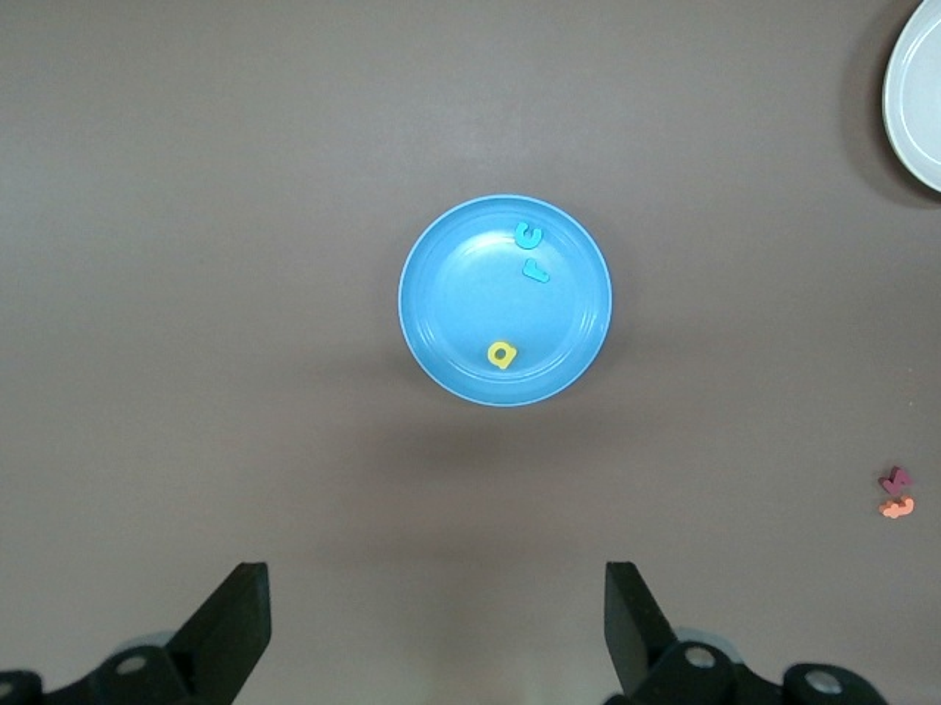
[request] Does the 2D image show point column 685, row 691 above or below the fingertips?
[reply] below
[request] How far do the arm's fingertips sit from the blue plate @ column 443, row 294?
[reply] approx. 15.9 in
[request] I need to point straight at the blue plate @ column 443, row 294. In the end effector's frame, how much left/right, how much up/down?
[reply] left: 0.8 in, up: 3.5 in
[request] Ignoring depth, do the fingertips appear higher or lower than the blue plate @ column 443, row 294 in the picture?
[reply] lower
